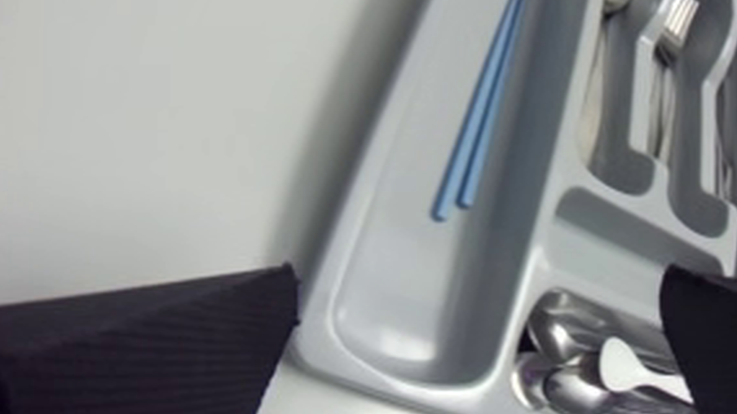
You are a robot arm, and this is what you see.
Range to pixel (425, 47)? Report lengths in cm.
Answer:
25.6 centimetres
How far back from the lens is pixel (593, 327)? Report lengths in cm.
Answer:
28.0 centimetres
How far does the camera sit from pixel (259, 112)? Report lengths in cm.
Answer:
27.3 centimetres
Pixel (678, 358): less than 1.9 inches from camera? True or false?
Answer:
False
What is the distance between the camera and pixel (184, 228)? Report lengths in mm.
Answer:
246 millimetres
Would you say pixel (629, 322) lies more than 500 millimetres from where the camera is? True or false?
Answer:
False
